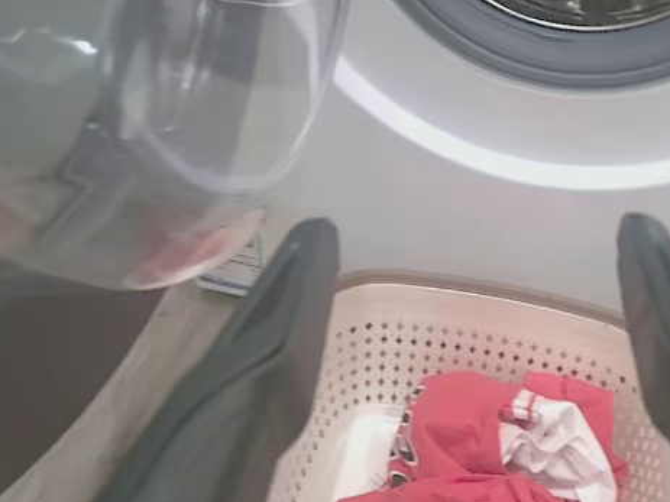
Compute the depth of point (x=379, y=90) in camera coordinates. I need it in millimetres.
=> about 566 mm
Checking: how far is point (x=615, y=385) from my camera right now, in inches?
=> about 22.8 in
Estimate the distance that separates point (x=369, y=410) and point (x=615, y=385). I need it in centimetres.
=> about 21.9 cm
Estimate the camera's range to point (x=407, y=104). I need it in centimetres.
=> about 56.7 cm
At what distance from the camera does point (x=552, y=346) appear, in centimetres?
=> about 59.3 cm
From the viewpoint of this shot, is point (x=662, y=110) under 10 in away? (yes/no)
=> no
